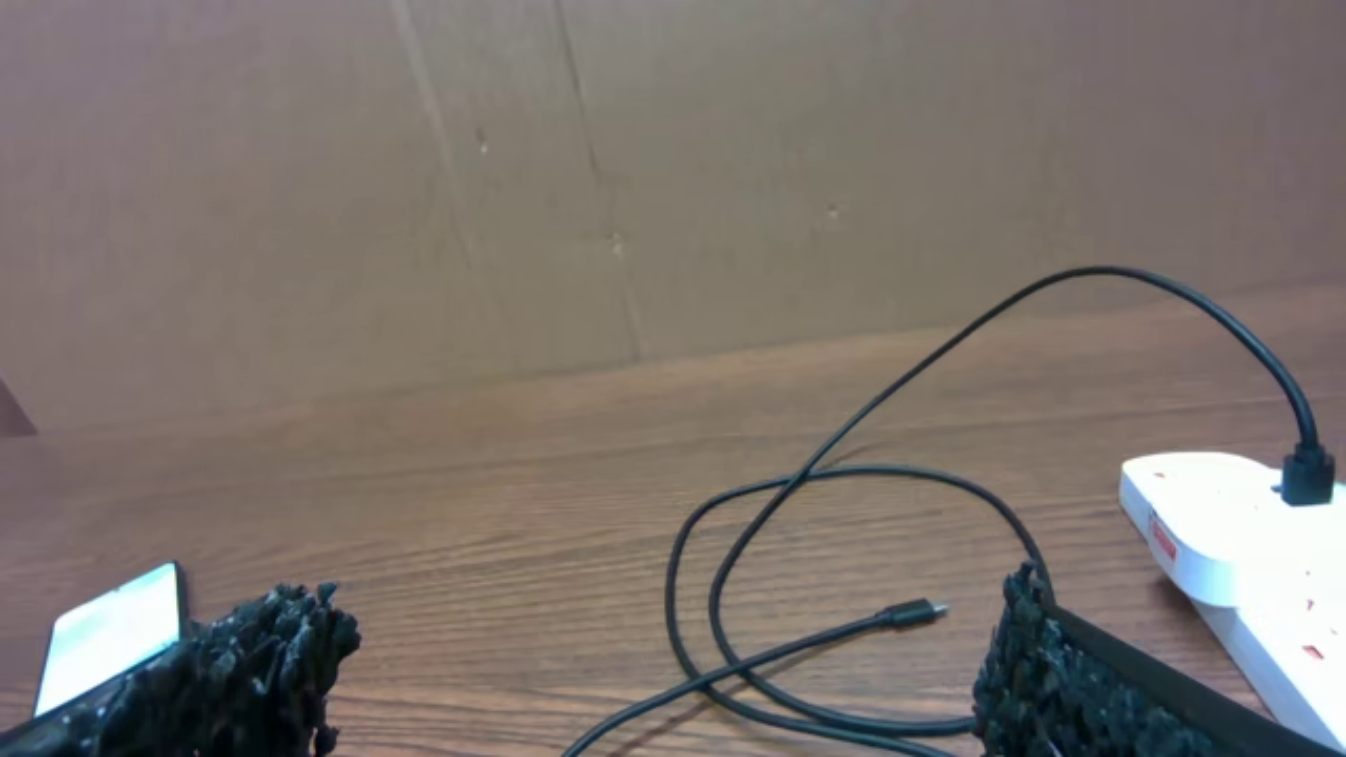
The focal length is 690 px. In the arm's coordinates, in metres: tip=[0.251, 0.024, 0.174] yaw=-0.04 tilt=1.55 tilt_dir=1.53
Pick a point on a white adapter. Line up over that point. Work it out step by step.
White adapter: at (1250, 554)
Spot straight below the gripper: below the picture
Gap right in the picture ≈ 0.191 m
Gap up in the picture ≈ 0.127 m
Picture right, in the arm's axes = (cos(yaw), sin(yaw)) = (cos(-0.04), sin(-0.04)) = (0.999, -0.040)
Picture up, in the arm's axes = (-sin(yaw), cos(yaw)) = (0.040, 0.999)
Move = gap right × picture right + gap up × picture up = 0.191 × (0.999, -0.040) + 0.127 × (0.040, 0.999) = (0.196, 0.119) m
Target = tip + move = (0.251, 0.024) + (0.196, 0.119) = (0.447, 0.143) m
Length of the move = √(0.196² + 0.119²) = 0.229 m
Lined up before the move (within 0.02 m)? 0.229 ≥ 0.02, so no
